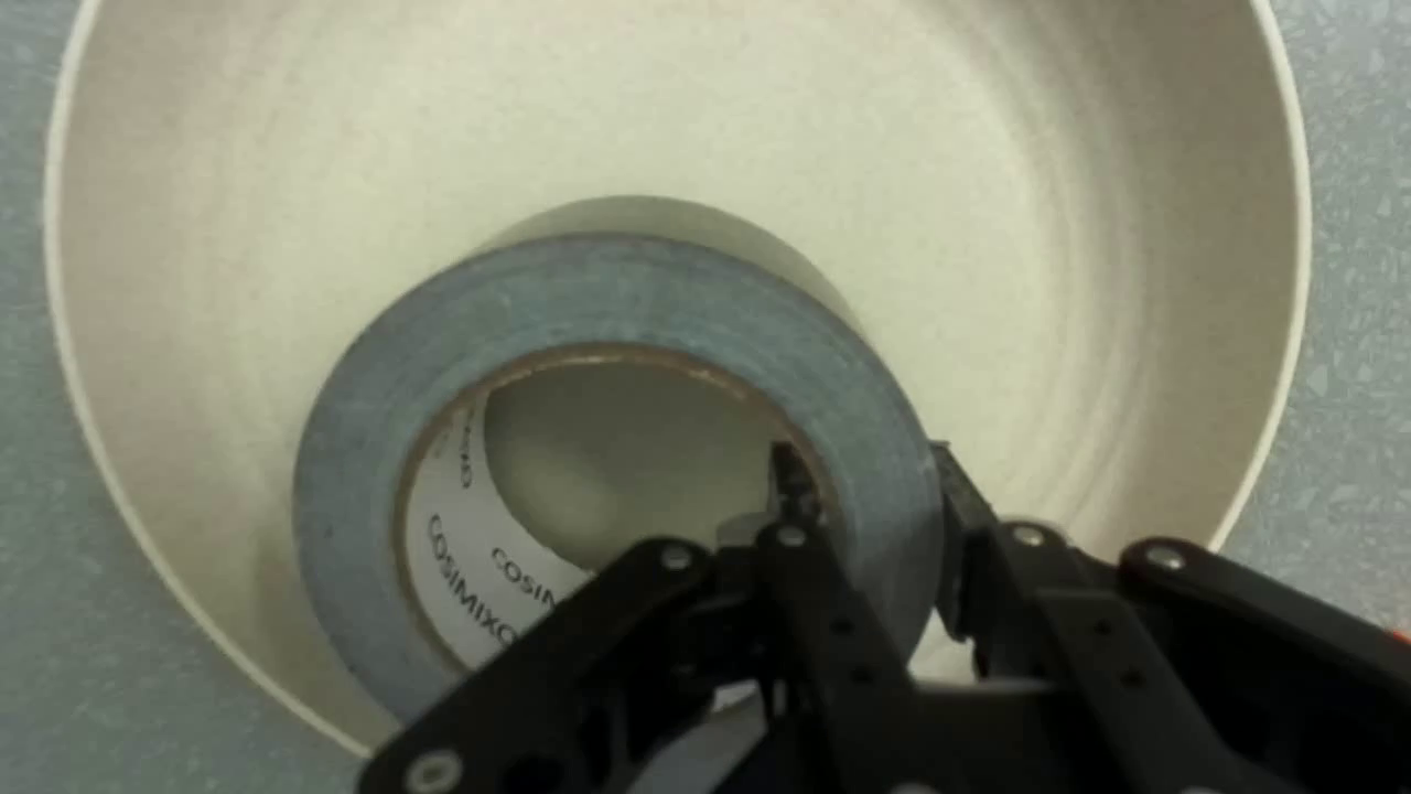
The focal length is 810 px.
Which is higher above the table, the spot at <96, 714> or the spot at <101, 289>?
spot at <101, 289>
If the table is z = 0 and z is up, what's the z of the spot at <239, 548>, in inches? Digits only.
0.9
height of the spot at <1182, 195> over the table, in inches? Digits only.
0.7
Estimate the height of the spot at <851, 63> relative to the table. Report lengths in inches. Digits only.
0.0
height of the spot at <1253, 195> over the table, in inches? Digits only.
1.2
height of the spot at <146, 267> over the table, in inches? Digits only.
0.7
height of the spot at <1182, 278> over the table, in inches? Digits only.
0.7
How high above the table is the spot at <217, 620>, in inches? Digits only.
1.3
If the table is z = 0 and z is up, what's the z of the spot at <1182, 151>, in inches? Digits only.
0.7
